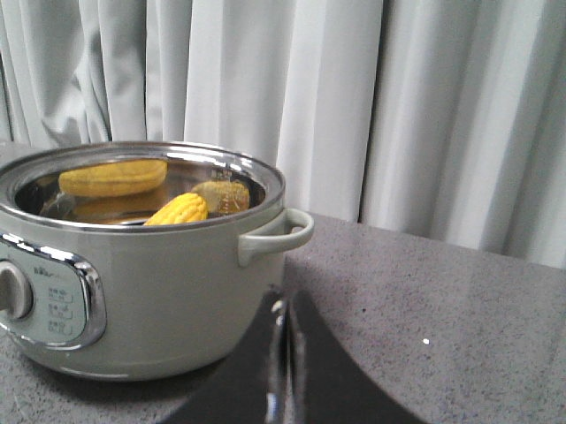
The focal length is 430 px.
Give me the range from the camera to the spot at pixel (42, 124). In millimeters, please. ~883 millimeters
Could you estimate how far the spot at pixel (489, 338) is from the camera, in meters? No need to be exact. ~0.42 meters
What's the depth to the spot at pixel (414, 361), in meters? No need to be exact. ~0.38 meters
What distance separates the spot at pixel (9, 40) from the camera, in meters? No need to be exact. ~0.86 meters
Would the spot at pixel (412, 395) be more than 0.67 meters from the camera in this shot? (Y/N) N
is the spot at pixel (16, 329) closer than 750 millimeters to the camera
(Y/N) Y
